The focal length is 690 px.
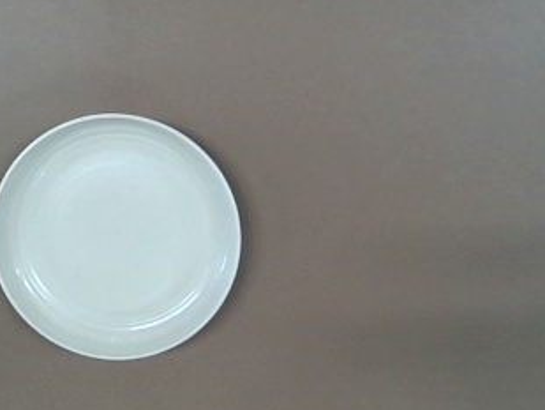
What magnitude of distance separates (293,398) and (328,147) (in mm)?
216

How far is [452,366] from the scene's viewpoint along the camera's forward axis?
1.941 feet

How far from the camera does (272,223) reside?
22.11 inches

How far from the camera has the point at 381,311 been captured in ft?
1.903

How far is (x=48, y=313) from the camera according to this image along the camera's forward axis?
552mm

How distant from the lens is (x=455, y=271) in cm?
57.8

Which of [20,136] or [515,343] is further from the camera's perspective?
[515,343]

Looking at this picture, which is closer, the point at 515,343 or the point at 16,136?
the point at 16,136

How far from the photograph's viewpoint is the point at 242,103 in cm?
54.4

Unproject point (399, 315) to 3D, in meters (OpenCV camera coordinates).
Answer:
(0.105, 0.092, 0.581)

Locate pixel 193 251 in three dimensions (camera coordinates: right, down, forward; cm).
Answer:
(-6.5, 3.8, 55.4)

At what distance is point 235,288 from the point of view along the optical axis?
0.569 meters

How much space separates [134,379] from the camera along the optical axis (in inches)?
22.74

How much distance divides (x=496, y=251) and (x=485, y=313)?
0.053m

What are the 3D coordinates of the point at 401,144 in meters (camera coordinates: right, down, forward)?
(0.102, -0.049, 0.557)

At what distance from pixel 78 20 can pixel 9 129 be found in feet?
0.342

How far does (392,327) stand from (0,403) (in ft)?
1.122

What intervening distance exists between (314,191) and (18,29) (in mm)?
270

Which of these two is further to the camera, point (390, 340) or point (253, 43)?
point (390, 340)

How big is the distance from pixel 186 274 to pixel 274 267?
0.073 m

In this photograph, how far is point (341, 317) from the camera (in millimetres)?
579
